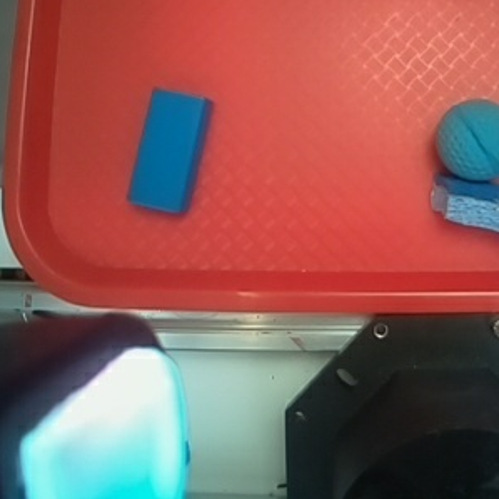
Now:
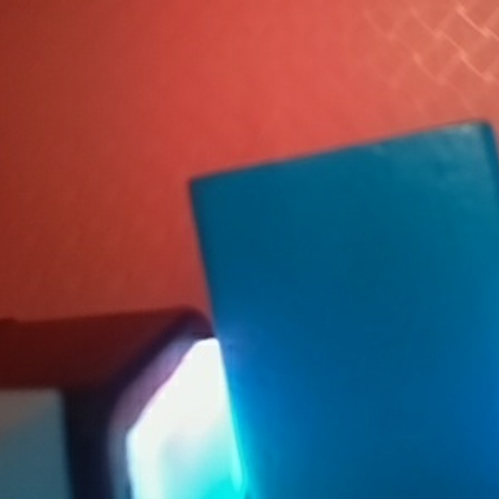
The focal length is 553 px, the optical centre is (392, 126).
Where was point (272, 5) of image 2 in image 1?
[228, 11]
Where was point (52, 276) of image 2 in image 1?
[111, 134]
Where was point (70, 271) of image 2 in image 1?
[121, 132]
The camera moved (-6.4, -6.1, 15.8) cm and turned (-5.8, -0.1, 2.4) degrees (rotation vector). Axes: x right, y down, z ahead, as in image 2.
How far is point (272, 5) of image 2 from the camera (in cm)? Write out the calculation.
Same point in image 1: (228, 11)
Lens distortion: small
Corrected for the turn = (228, 11) rotated by (5.8, 0.1, -2.4) degrees = (219, -42)
Parallax in x = 219 − 272 = -53 px
Pixels from centre = 219 − 392 = -173 px
Depth = (focal length × move right − pixels from centre × move ahead) ÷ parallax = (553 × (-6.4) − (-173) × 15.8) ÷ (-53) = (-3539.2 − (-2733.4)) ÷ (-53) = -805.8 ÷ (-53) = 15.2 cm
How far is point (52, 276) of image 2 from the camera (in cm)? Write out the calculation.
Same point in image 1: (111, 134)
Lens distortion: too large to triangulate
Depth by eye ≈ 14.6 cm
